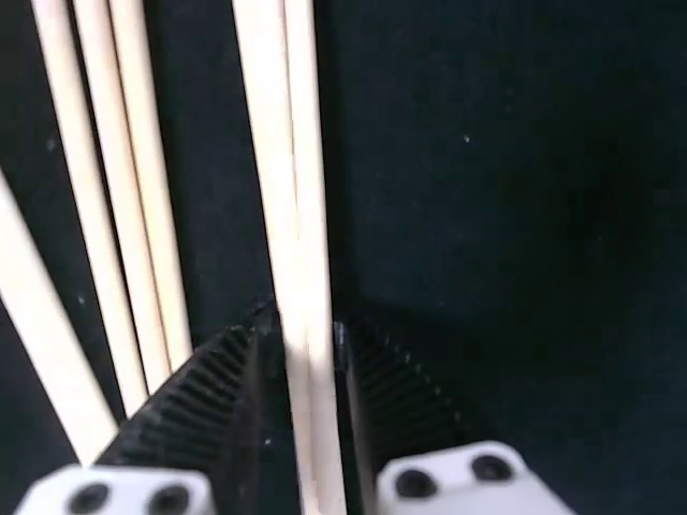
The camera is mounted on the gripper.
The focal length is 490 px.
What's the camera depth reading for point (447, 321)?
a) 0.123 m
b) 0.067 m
a
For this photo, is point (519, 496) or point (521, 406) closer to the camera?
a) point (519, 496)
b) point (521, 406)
a
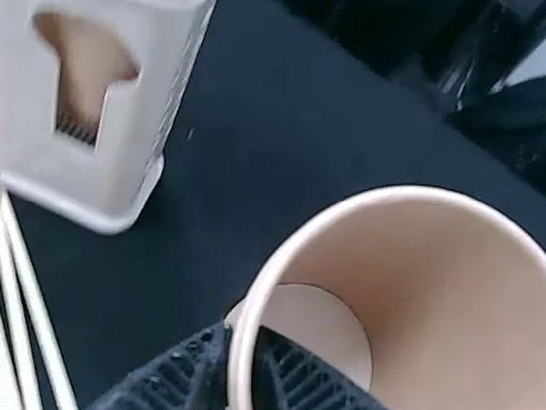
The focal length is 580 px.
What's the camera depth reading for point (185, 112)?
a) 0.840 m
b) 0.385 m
b
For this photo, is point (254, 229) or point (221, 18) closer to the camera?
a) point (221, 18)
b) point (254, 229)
b
